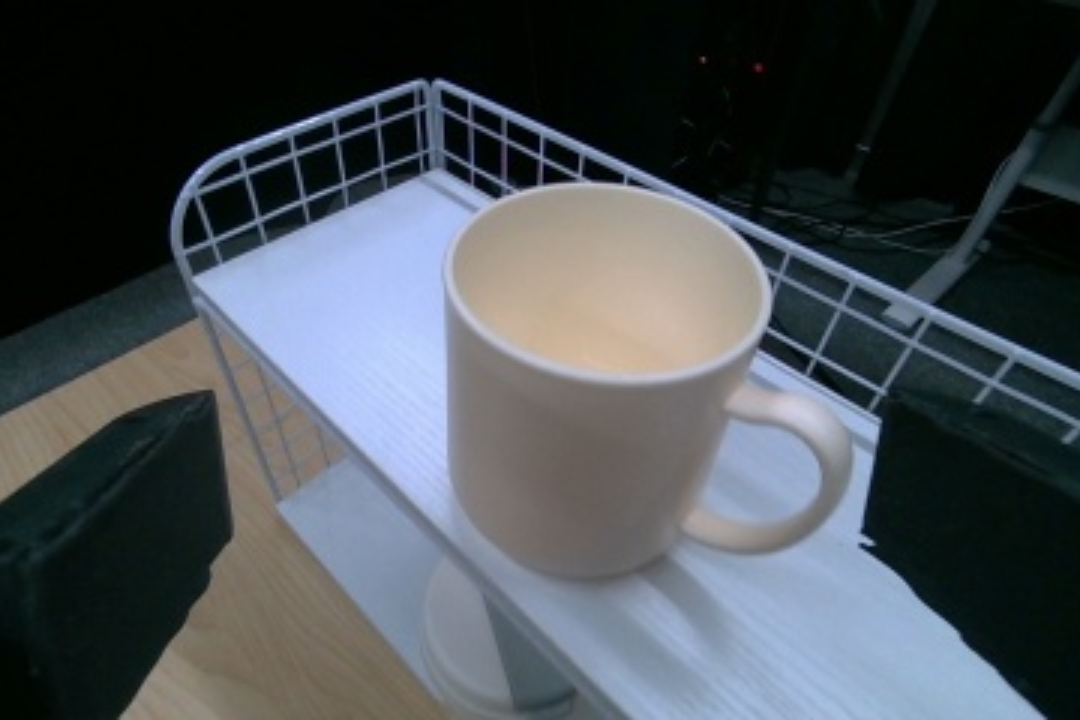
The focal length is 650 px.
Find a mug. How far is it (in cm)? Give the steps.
Location: (610, 292)
Opposite edges: (643, 191), (651, 560)
Span in the image = √((651 - 643)² + (560 - 191)²) = 369 px
Real span ≈ 10.8 cm
Depth = focal length × real span / span in the image = 650 × 10.8 / 369 = 19.0 cm
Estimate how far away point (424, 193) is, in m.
0.354
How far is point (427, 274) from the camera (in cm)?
30.5
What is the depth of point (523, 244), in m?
0.197
